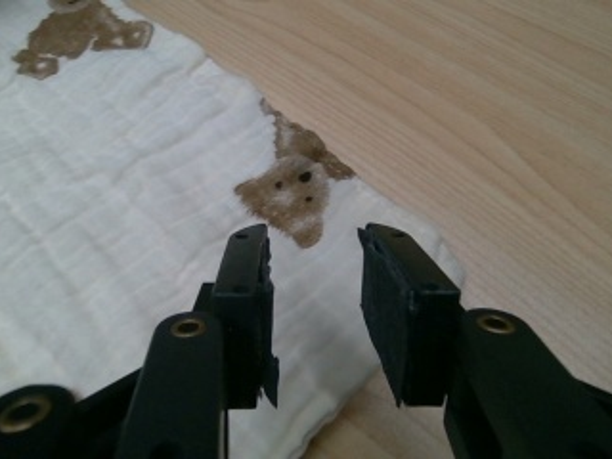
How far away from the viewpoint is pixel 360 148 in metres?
0.17

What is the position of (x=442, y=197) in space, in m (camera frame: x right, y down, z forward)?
(0.050, -0.012, 0.156)

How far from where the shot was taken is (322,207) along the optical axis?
15.5 centimetres

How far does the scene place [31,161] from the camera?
0.549 feet

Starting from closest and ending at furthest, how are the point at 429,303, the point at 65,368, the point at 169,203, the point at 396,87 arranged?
the point at 429,303, the point at 65,368, the point at 169,203, the point at 396,87

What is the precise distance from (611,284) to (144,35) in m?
0.22

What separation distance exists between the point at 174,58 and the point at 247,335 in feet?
0.55

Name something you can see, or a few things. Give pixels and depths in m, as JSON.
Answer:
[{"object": "cloth", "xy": [48, 201], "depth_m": 0.157}]

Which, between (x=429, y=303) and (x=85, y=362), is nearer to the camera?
(x=429, y=303)

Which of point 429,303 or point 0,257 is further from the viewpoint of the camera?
point 0,257

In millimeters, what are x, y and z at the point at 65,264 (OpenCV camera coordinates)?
(-87, 13, 145)

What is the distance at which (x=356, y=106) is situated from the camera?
17.8 centimetres

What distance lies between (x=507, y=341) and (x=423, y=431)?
68 millimetres

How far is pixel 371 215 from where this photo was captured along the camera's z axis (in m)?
0.15

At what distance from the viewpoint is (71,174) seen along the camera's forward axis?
0.16m

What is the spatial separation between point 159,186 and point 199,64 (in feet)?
0.23

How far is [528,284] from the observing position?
0.462ft

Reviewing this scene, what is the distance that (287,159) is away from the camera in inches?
6.49
